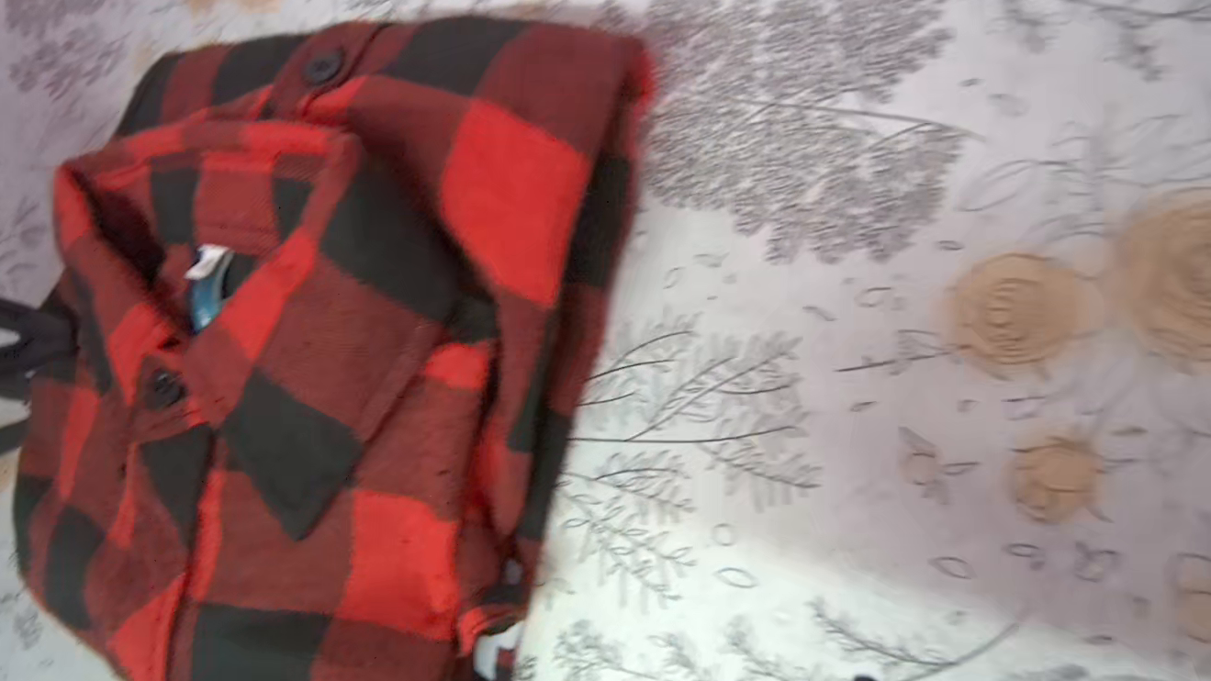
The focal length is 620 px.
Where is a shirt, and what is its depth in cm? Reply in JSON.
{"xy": [345, 363], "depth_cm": 16.3}
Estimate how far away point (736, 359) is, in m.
0.180
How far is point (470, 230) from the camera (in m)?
0.168
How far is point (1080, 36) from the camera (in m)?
0.158
